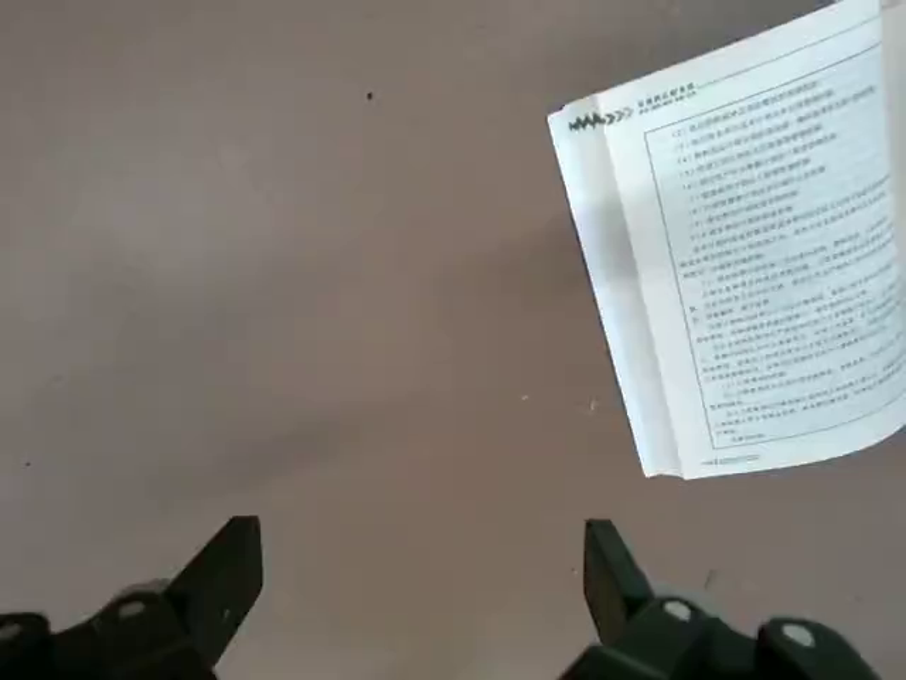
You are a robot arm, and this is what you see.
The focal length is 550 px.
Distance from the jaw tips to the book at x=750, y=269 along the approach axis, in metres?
Roughly 0.143 m.
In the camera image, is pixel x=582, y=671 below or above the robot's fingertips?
In the camera image, pixel x=582, y=671 is below the robot's fingertips.
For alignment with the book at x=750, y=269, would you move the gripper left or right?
Right, judging by the image.
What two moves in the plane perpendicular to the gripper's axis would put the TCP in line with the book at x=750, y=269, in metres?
The gripper should go 0.161 m right and 0.074 m up.
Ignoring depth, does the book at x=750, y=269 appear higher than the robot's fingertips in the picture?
Yes.
